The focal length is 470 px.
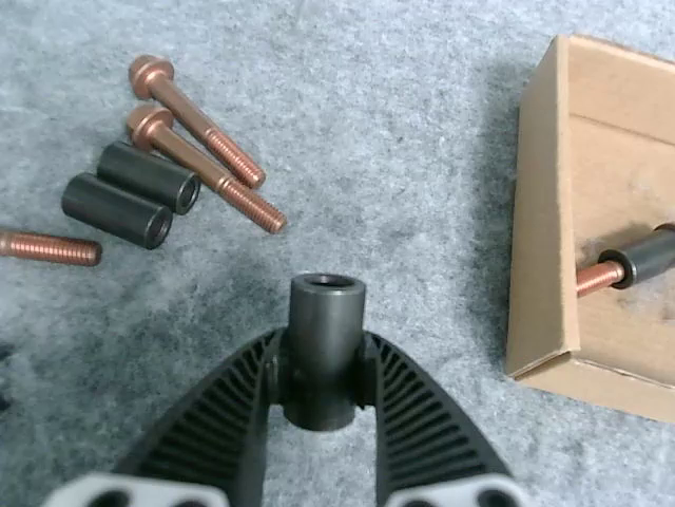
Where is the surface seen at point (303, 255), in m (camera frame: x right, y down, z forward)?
(-0.018, 0.000, 0.184)

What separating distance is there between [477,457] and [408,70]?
0.677 feet

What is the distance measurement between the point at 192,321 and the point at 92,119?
98 mm

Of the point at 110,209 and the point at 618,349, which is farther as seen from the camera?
the point at 618,349

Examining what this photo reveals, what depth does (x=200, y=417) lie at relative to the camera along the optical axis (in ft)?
0.295

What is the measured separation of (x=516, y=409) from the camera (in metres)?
0.171

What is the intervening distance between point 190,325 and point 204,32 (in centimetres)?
14.7

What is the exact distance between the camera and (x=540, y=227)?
0.178 metres

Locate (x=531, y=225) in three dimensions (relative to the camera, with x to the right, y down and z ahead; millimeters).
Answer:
(71, -11, 188)

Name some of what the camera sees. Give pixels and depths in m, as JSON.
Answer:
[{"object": "loose bolts", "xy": [200, 158], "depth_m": 0.186}, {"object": "black sleeve", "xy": [325, 318], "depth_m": 0.115}]

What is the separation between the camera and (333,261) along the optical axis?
7.27 inches

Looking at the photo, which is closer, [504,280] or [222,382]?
[222,382]

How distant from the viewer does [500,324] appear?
0.186m

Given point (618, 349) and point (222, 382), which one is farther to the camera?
point (618, 349)

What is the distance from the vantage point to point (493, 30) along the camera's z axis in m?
0.272

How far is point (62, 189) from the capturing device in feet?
0.587

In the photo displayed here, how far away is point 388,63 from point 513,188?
90 millimetres

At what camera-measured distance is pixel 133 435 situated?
14.6 centimetres
